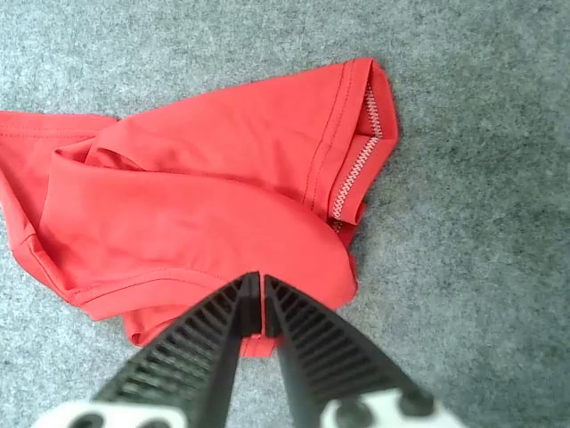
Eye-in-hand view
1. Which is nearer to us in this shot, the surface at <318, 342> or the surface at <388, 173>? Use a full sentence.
The nearer to the camera, of the surface at <318, 342> and the surface at <388, 173>, is the surface at <318, 342>.
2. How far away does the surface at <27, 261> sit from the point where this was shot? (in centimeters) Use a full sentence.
Looking through the camera, the surface at <27, 261> is about 26.9 centimeters away.
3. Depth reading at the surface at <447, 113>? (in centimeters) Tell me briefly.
The surface at <447, 113> is at a depth of 25.2 centimeters.
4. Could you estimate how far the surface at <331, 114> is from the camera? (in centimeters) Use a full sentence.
Along the camera's viewing axis, the surface at <331, 114> is 24.6 centimeters out.
